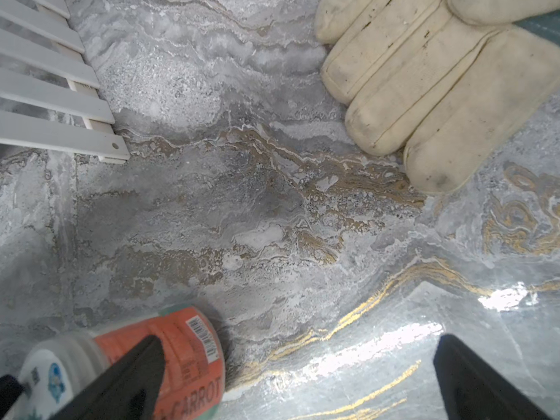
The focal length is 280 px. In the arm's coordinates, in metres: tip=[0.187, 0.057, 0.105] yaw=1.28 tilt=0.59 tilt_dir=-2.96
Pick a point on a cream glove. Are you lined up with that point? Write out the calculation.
Cream glove: at (451, 55)
Spot straight below the gripper: (348, 279)
Offset right in the picture ≈ 0.063 m
Offset up in the picture ≈ 0.128 m
Picture right, in the arm's axes = (cos(yaw), sin(yaw)) = (cos(1.28), sin(1.28)) = (0.287, 0.958)
Picture up, in the arm's axes = (-sin(yaw), cos(yaw)) = (-0.958, 0.287)
Move = offset right × picture right + offset up × picture up = 0.063 × (0.287, 0.958) + 0.128 × (-0.958, 0.287) = (-0.105, 0.097) m
Goal = tip + move = (0.187, 0.057) + (-0.105, 0.097) = (0.082, 0.154) m
Length of the move = √((-0.105)² + 0.097²) = 0.143 m
Lined up (within 0.02 m)? 0.143 ≥ 0.02, so no
